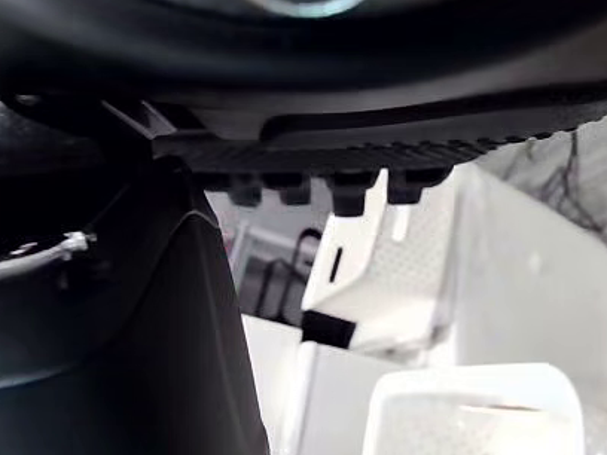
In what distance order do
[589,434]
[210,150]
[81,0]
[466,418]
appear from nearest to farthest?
[81,0] → [210,150] → [589,434] → [466,418]

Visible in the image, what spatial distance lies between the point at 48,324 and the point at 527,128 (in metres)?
0.075

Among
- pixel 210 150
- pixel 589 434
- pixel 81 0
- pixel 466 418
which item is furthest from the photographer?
pixel 466 418

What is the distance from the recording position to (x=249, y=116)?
6.4 cm

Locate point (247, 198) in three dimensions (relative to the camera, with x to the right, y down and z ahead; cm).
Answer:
(-1.3, -0.7, 10.2)

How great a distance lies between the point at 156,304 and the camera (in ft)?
0.204

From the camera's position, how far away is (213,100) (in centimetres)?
6.1

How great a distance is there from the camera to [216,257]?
8.1cm

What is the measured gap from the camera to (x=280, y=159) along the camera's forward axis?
0.082 meters

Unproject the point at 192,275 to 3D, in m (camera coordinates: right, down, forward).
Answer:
(-0.018, 0.008, 0.072)

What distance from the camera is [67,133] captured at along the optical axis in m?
0.060

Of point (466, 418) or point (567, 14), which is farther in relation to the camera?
point (466, 418)

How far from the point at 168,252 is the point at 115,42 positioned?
29 mm

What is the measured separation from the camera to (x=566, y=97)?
0.065 metres

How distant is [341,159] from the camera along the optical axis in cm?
8.3

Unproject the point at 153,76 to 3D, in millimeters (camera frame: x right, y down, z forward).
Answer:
(-19, -20, 56)

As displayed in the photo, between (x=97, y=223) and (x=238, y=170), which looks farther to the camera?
(x=238, y=170)

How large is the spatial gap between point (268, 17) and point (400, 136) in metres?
0.030

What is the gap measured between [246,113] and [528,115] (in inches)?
1.66

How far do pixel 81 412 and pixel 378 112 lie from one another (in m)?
0.057

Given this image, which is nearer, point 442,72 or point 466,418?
point 442,72

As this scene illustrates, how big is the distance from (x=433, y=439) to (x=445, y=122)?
60.2 cm

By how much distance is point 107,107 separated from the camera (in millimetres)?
62
